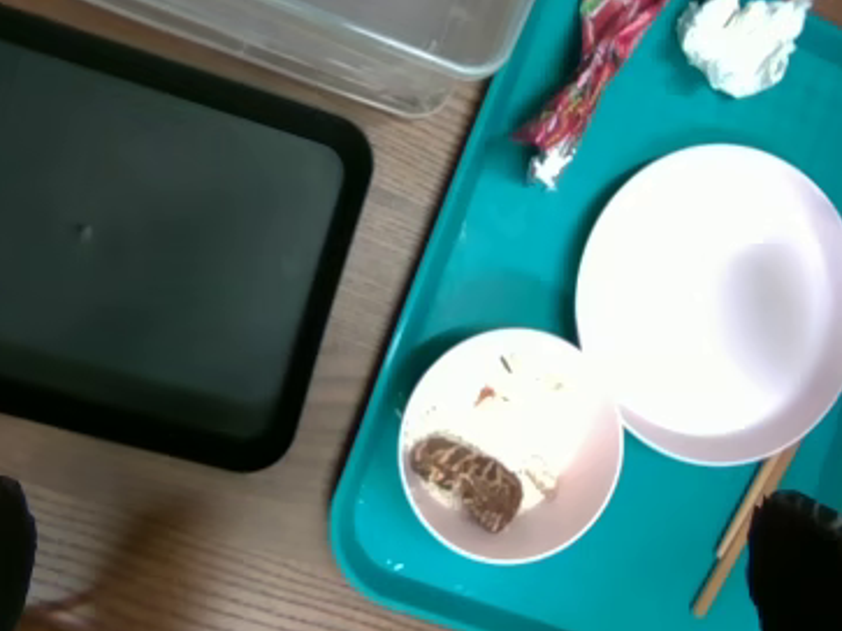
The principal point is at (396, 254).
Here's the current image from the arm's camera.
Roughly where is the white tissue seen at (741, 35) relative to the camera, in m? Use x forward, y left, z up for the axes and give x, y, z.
(0.429, -0.199, 0.125)
